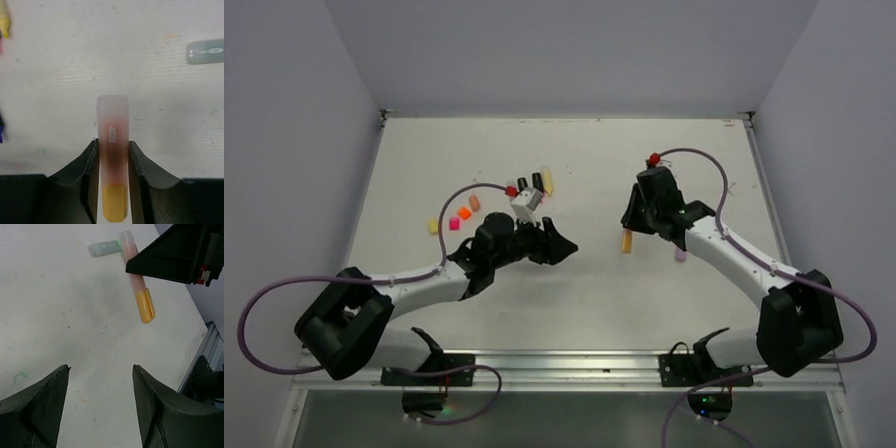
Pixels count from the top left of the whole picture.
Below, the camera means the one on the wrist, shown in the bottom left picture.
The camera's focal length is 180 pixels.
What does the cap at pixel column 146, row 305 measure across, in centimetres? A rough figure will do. The true width of the cap at pixel column 146, row 305 is 2 cm.
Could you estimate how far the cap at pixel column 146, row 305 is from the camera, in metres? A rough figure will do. The distance from the camera to the cap at pixel column 146, row 305 is 0.24 m.
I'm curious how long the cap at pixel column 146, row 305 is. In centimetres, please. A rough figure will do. The object referred to as the cap at pixel column 146, row 305 is roughly 4 cm long.
